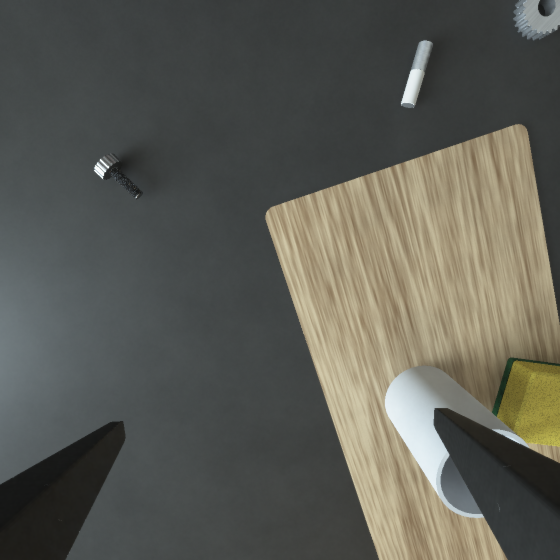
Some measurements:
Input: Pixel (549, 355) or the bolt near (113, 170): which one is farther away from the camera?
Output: pixel (549, 355)
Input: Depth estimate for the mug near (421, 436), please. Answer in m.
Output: approx. 0.250m
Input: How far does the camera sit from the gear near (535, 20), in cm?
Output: approx. 25.5cm
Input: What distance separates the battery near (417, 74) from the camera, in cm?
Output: approx. 25.7cm
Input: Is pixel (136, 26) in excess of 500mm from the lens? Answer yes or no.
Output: no
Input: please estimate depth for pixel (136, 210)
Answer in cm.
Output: approx. 27.4cm
